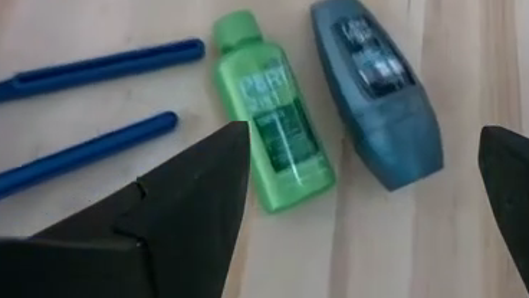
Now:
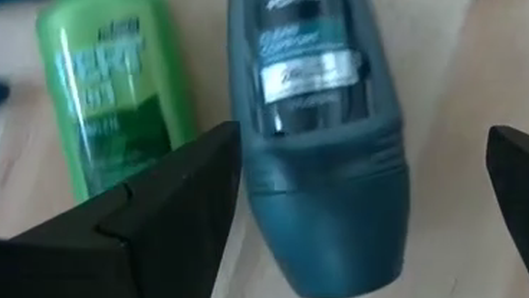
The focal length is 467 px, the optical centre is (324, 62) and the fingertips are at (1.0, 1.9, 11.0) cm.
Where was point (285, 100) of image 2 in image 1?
[378, 81]
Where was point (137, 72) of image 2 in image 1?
[288, 84]
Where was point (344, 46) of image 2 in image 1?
[394, 56]
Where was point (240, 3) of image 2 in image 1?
[333, 43]
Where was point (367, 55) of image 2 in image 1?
[402, 60]
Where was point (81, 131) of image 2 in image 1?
[262, 120]
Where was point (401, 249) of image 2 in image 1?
[442, 150]
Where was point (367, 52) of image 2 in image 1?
[402, 59]
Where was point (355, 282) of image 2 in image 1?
[423, 170]
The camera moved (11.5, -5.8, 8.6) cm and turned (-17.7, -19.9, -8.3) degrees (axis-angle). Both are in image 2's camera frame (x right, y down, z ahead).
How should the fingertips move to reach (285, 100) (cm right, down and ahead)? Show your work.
Same point in image 1: (378, 81)
Lens distortion: small
Without the rotation = (378, 81) rotated by (17.7, 19.9, 8.3) degrees = (570, -51)
Parallax in x = 570 - 285 = 285 px
Pixels from centre = 570 - 324 = 246 px
Depth = (focal length × move right - pixels from centre × move ahead) / parallax = (467 × 11.5 - 246 × 8.6) / 285 = (5370.5 - 2115.6) / 285 = 3254.9 / 285 = 11.4 cm
Right of the camera = (x - centre x) × depth / focal length = (285 - 324) × 11.4 / 467 = -1.0 cm
Down from the camera = (y - centre y) × depth / focal length = (100 - 62) × 11.4 / 467 = 0.9 cm
Offset = (right, down, depth) - fingertips = (-1.0, 0.9, 11.4) - (1.0, 1.9, 11.0) = (-2.0, -1.0, 0.4) cm
Between the fingers? maybe
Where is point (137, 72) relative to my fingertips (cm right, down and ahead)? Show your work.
Same point in image 1: (288, 84)
Lens distortion: small
Without the rotation = (288, 84) rotated by (17.7, 19.9, 8.3) degrees = (464, -59)
Parallax in x = 464 - 137 = 327 px
Pixels from centre = 464 - 324 = 140 px
Depth = (focal length × move right - pixels from centre × move ahead) / parallax = (467 × 11.5 - 140 × 8.6) / 327 = (5370.5 - 1204) / 327 = 4166.5 / 327 = 12.7 cm
Right of the camera = (x - centre x) × depth / focal length = (137 - 324) × 12.7 / 467 = -5.1 cm
Down from the camera = (y - centre y) × depth / focal length = (72 - 62) × 12.7 / 467 = 0.3 cm
Offset = (right, down, depth) - fingertips = (-5.1, 0.3, 12.7) - (1.0, 1.9, 11.0) = (-6.1, -1.6, 1.7) cm
Between the fingers? no
